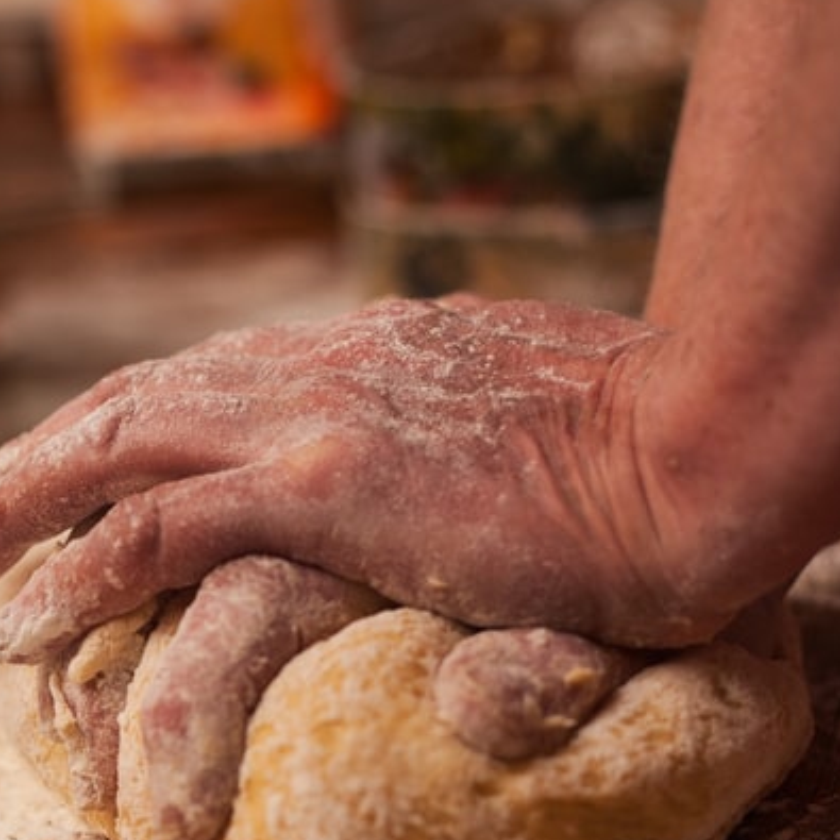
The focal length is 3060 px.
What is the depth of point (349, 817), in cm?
59.7
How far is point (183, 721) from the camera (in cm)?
60.9
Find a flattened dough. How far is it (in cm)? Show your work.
Pixel: (443, 804)
Endpoints: (86, 817), (787, 773)
Size in the image = √((787 - 86)² + (817 - 773)²) = 702 px
Actual size ≈ 13.9 cm
Depth = focal length · actual size / size in the image = 3060 · 13.9 / 702 = 60.6 cm
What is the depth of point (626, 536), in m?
0.60
